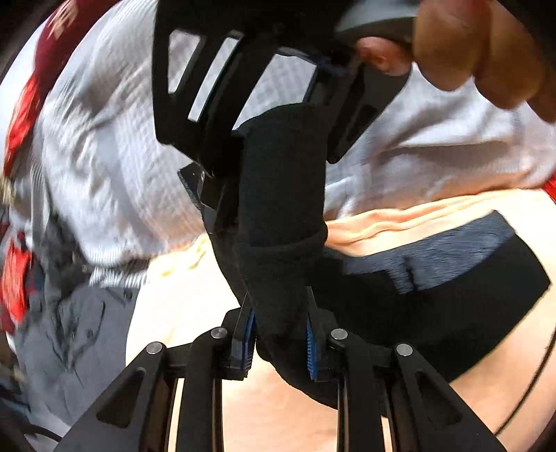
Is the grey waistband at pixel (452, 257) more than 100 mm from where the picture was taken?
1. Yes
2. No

1

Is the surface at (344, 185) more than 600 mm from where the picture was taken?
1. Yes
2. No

2

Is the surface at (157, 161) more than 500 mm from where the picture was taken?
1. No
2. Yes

1

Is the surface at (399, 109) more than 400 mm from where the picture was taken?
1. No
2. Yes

1

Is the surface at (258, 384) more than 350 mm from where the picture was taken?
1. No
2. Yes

1

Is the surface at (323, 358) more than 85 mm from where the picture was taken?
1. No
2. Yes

1

